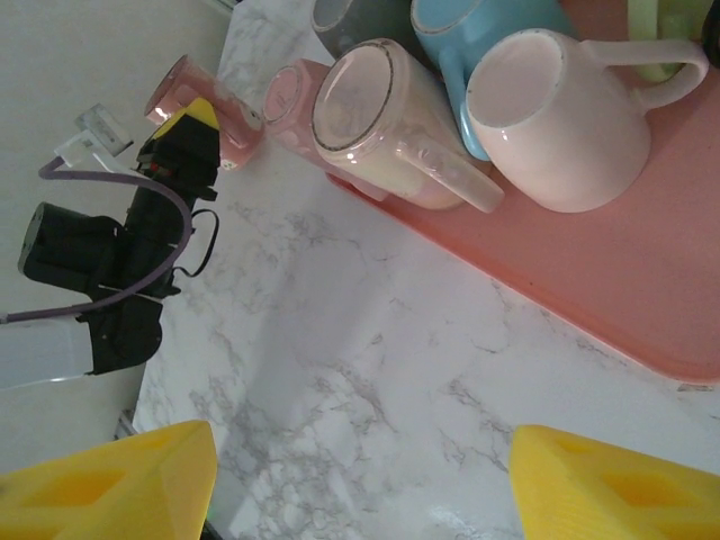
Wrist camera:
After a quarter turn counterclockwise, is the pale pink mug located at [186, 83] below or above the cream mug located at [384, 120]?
Below.
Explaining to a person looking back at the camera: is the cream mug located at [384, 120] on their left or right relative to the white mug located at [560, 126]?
Right.
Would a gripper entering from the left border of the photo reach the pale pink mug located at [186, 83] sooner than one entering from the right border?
Yes.
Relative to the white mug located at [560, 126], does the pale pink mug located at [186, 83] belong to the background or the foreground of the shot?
The background.
